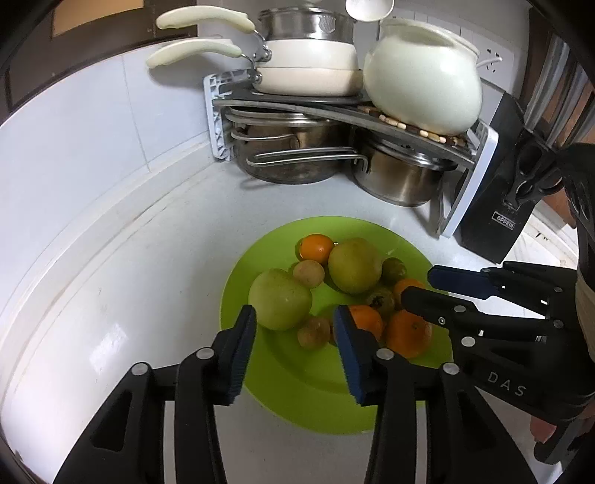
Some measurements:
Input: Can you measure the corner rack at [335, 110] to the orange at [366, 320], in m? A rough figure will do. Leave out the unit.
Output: 0.23
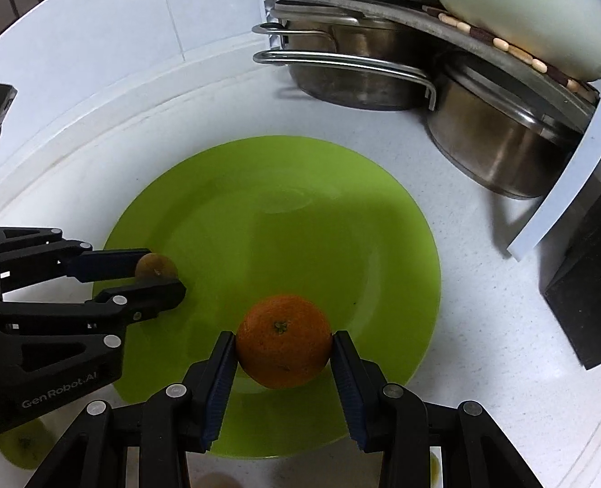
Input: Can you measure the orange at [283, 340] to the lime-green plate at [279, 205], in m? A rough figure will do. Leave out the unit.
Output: 0.12
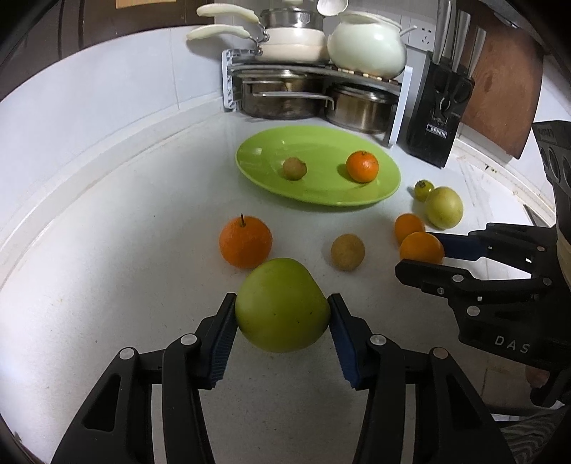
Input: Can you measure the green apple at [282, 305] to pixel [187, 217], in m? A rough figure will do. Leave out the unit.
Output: 0.17
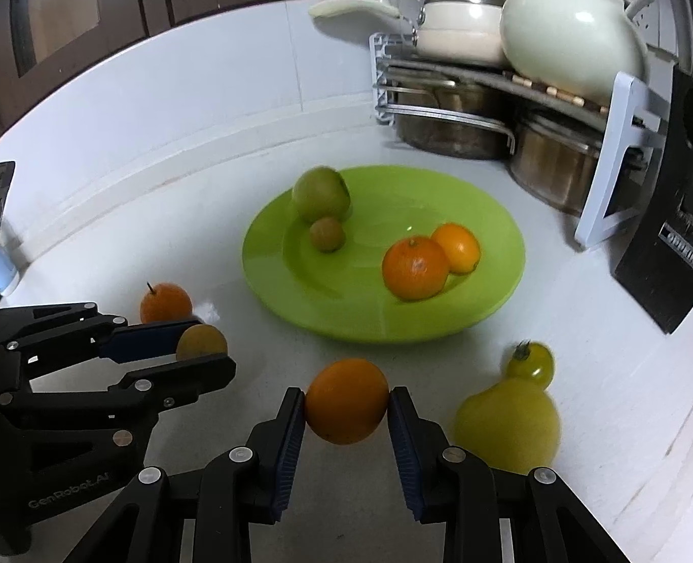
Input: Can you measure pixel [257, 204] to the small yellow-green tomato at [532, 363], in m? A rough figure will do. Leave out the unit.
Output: 0.30
